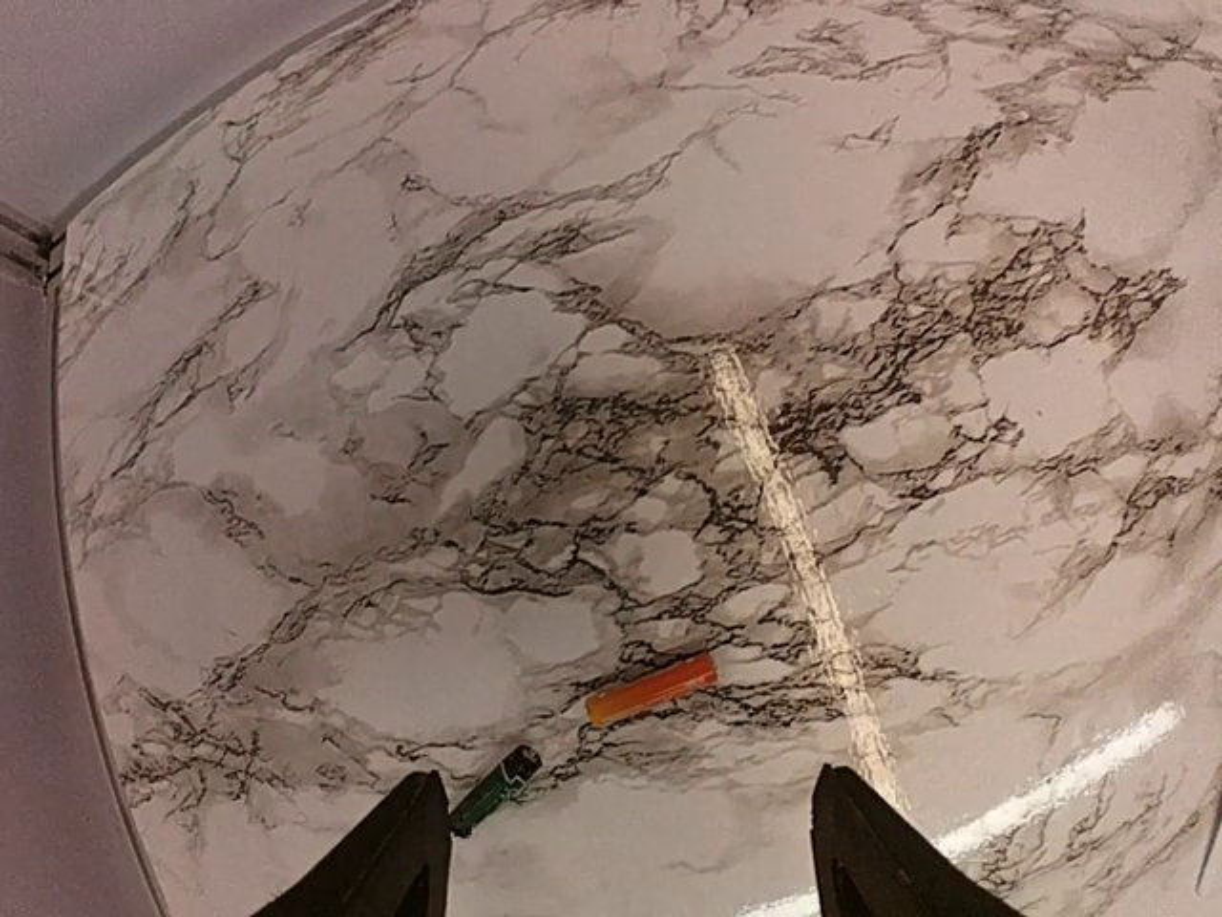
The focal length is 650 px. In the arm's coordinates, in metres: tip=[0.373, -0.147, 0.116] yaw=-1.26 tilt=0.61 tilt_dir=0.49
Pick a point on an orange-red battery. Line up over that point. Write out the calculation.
Orange-red battery: pixel (690, 677)
Spot straight below the gripper: (673, 698)
Error right in the picture ≈ 0.005 m
Error up in the picture ≈ 0.007 m
Picture right, in the arm's axes = (cos(yaw), sin(yaw)) = (cos(-1.26), sin(-1.26)) = (0.306, -0.952)
Picture up, in the arm's axes = (-sin(yaw), cos(yaw)) = (0.952, 0.306)
Move = error right * picture right + error up * picture up = 0.005 * (0.306, -0.952) + 0.007 * (0.952, 0.306) = (0.008, -0.003) m
New position = tip + move = (0.373, -0.147) + (0.008, -0.003) = (0.381, -0.150) m
Length of the move = sqrt(0.008^2 + (-0.003)^2) = 0.009 m
Lined up before moving (within 0.02 m)? 0.009 < 0.02, so yes
